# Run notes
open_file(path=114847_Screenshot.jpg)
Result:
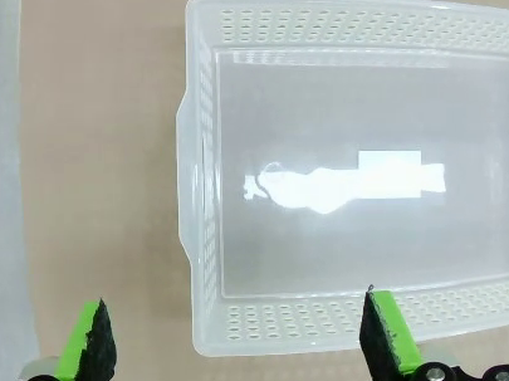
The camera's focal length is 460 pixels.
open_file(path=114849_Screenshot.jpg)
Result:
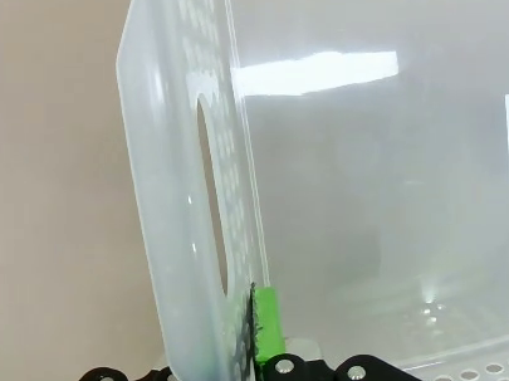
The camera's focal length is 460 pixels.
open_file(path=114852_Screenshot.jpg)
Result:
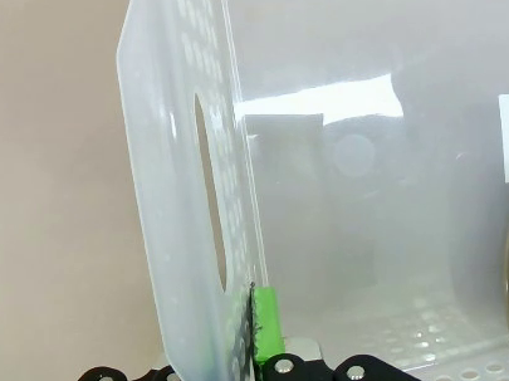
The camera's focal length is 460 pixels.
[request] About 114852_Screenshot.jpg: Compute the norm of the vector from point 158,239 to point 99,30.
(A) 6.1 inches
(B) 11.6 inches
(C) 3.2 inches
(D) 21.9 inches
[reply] (A) 6.1 inches
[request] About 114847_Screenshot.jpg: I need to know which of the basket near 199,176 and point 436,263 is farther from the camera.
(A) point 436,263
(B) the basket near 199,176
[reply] (A) point 436,263
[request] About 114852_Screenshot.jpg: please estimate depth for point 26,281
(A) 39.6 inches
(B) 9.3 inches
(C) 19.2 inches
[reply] (B) 9.3 inches
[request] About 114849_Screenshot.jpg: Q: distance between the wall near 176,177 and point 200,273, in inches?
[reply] 0.8 inches
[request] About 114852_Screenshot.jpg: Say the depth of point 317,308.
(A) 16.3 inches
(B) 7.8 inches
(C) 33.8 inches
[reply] (B) 7.8 inches
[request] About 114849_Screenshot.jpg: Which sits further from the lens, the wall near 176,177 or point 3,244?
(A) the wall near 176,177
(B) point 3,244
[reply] (B) point 3,244
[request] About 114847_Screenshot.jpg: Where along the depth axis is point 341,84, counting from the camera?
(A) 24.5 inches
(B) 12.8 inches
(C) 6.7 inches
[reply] (B) 12.8 inches
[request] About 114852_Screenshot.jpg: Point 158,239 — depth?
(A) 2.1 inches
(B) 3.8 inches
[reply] (B) 3.8 inches
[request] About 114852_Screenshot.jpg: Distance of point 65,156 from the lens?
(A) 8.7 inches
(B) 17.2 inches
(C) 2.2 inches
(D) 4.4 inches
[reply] (A) 8.7 inches
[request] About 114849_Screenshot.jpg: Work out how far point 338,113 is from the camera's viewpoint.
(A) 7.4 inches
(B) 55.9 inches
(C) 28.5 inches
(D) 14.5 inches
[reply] (A) 7.4 inches
